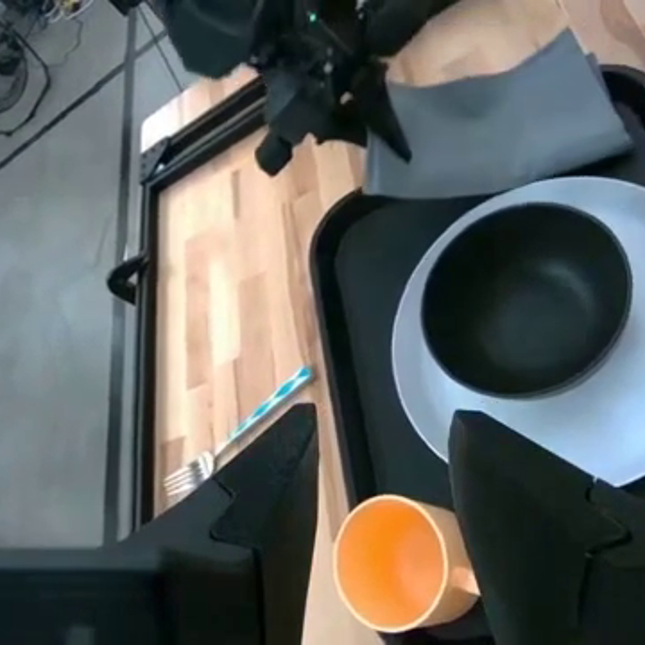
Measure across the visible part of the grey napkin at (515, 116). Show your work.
Physical size ≈ 21.5 cm
Endpoints: (367, 162), (604, 89)
Size in pixels = √((604 − 367)² + (162 − 89)²) = 248 px
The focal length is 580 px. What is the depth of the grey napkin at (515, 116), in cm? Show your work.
Depth = focal length × physical size ÷ size in pixels = 580 × 21.5 ÷ 248 = 50.3 cm
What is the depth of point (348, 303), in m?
0.598
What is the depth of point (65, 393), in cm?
235.9
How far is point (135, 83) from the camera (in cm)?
301.8
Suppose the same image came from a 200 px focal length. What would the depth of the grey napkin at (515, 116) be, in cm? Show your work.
Depth = focal length × physical size ÷ size in pixels = 200 × 21.5 ÷ 248 = 17.3 cm
